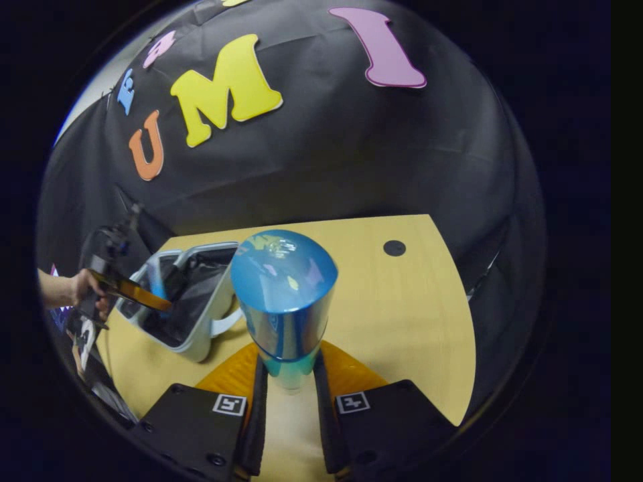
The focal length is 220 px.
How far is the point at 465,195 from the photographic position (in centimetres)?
58.5

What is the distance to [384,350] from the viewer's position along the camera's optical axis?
1.022 feet

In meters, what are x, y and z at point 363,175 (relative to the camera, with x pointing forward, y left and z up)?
(0.608, -0.126, 0.215)

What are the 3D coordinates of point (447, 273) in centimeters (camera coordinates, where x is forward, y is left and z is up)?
(41.1, -27.4, -6.9)

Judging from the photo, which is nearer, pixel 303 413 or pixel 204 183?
pixel 303 413

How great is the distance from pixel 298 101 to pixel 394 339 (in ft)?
2.131

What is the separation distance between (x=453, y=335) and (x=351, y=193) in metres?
0.506

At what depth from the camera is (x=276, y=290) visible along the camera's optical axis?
62 mm

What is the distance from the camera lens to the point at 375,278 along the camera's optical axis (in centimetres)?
44.9

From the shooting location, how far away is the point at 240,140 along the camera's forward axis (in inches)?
22.49

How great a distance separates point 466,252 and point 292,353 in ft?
2.825

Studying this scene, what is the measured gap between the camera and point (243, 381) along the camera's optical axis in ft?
0.271

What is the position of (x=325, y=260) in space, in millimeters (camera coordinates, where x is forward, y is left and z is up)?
(73, -2, -7)

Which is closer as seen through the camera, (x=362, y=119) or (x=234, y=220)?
(x=362, y=119)

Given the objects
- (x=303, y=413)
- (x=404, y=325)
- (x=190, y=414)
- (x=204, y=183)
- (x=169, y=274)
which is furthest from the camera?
(x=204, y=183)

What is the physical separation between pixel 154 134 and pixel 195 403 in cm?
89.4

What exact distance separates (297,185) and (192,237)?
51.1 centimetres

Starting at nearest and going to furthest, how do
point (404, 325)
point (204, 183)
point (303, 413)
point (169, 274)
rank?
point (303, 413)
point (404, 325)
point (169, 274)
point (204, 183)

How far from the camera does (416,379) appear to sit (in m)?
0.252

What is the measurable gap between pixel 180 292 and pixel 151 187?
0.572 m

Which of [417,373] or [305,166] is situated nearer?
[417,373]

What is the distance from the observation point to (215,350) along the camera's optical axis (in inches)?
13.69

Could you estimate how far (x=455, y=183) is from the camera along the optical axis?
569 millimetres
